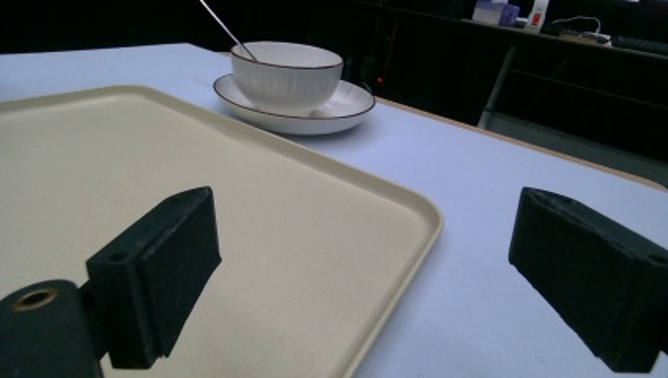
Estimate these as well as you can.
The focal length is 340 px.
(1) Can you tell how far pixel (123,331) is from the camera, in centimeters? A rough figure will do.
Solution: Approximately 6cm.
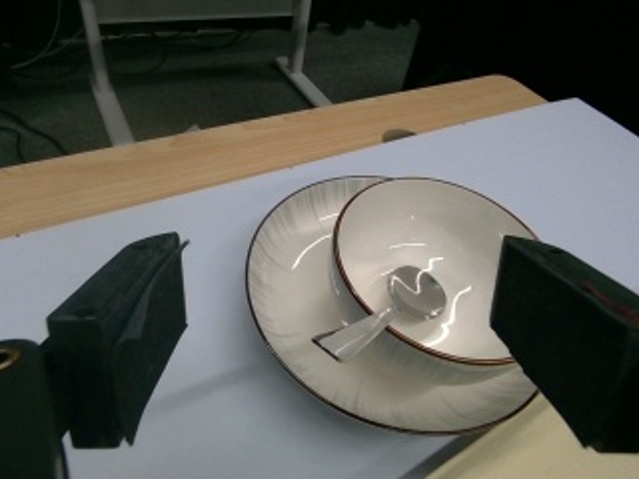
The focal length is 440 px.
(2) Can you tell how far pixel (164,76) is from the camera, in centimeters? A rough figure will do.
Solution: Approximately 164cm.
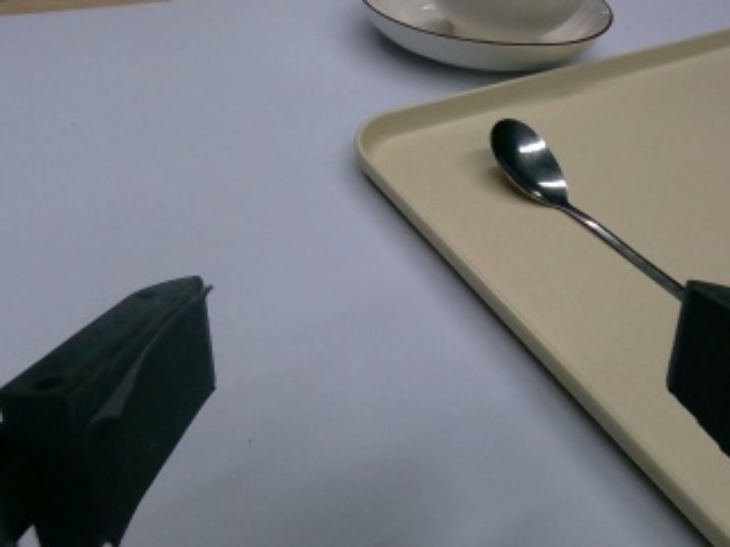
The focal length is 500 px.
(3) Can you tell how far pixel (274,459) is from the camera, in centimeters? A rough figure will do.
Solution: Approximately 15cm.
